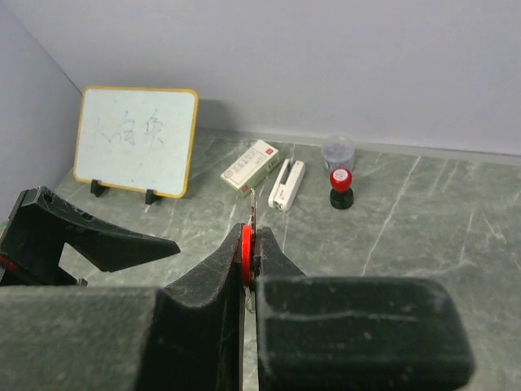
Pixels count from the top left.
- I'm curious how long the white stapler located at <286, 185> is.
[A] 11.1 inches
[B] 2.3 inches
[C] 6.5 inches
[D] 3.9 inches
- D
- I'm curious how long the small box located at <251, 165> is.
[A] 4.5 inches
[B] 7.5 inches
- A
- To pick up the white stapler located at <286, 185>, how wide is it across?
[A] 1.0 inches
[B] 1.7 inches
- B
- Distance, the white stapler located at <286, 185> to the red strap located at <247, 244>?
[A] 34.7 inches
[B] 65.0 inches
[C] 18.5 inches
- C
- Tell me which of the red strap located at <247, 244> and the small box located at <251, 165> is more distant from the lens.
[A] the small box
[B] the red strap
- A
